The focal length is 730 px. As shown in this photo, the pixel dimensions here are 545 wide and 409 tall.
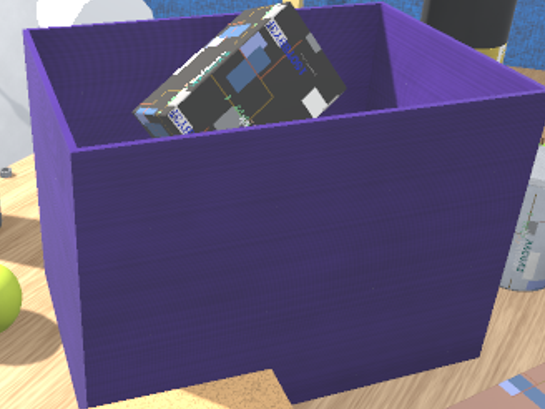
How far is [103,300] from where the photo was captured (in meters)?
0.407

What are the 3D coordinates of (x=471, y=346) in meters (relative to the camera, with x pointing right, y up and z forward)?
(0.147, -0.106, 0.569)

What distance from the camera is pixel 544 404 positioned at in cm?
49.3

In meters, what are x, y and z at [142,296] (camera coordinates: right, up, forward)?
(-0.075, -0.053, 0.417)

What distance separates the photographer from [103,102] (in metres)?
0.555

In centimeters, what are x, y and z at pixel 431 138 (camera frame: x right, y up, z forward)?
(9.4, 4.0, 44.5)

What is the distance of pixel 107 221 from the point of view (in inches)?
15.00

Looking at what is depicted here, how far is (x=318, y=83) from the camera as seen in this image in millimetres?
506

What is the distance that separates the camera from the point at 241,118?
1.573ft

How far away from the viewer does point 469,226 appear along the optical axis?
49.9cm

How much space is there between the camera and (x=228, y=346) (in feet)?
1.528

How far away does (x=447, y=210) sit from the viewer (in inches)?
18.99
